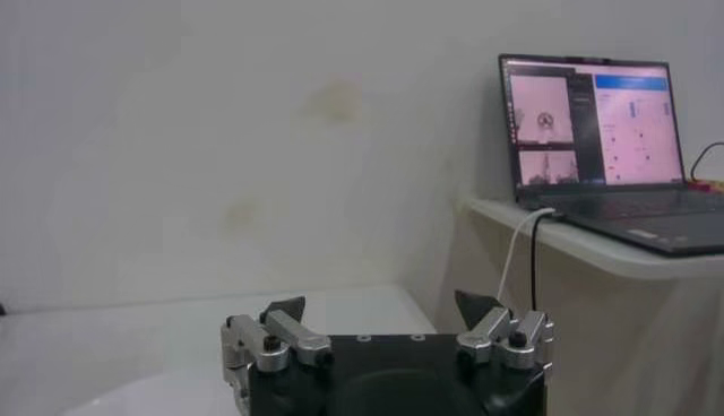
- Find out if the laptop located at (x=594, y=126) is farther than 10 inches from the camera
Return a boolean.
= true
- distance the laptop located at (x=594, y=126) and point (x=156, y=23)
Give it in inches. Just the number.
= 28.7
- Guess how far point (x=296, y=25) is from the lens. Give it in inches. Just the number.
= 22.7
